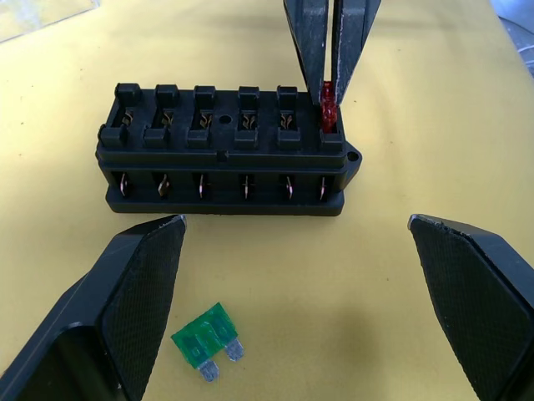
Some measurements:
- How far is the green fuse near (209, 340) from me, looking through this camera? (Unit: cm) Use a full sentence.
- In camera coordinates, the green fuse near (209, 340) has a depth of 10.2 cm.
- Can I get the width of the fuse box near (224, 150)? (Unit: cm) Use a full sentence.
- The breadth of the fuse box near (224, 150) is about 5.1 cm.
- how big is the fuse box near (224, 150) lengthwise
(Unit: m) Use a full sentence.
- The longest measurement of the fuse box near (224, 150) is around 0.104 m.
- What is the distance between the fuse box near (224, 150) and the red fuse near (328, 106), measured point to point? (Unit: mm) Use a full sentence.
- The Euclidean distance from the fuse box near (224, 150) to the red fuse near (328, 106) measures 42 mm.
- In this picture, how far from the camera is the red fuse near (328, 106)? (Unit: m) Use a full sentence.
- The distance from the camera to the red fuse near (328, 106) is 0.121 m.
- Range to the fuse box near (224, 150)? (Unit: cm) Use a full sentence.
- The distance between the lens and the fuse box near (224, 150) is 12.0 cm.
